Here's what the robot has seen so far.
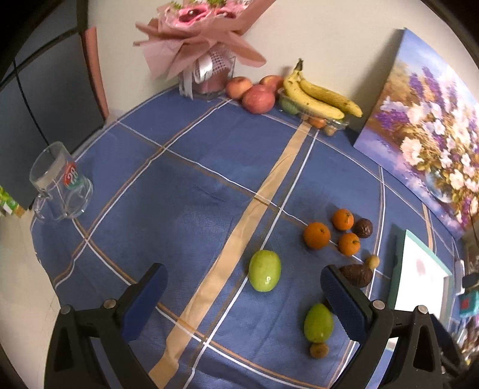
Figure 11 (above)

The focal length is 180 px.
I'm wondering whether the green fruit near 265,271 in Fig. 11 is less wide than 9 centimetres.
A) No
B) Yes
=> B)
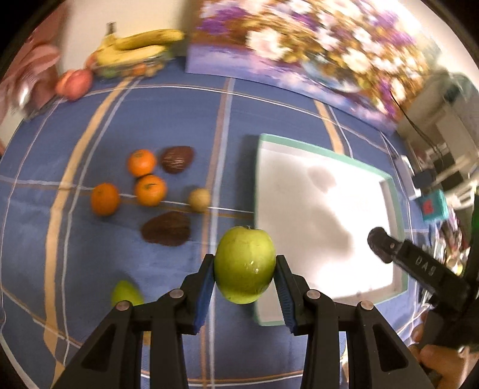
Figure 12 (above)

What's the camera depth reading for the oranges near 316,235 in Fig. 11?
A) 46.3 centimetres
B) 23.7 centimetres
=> B)
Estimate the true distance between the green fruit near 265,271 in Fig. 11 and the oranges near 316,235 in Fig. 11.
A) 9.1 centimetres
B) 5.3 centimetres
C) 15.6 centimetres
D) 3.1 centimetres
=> A)
